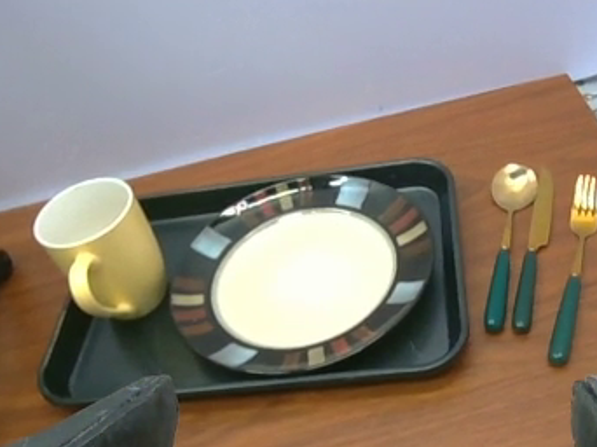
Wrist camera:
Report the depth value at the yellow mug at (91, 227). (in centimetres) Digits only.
55.7
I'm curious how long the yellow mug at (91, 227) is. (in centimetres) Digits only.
11.7
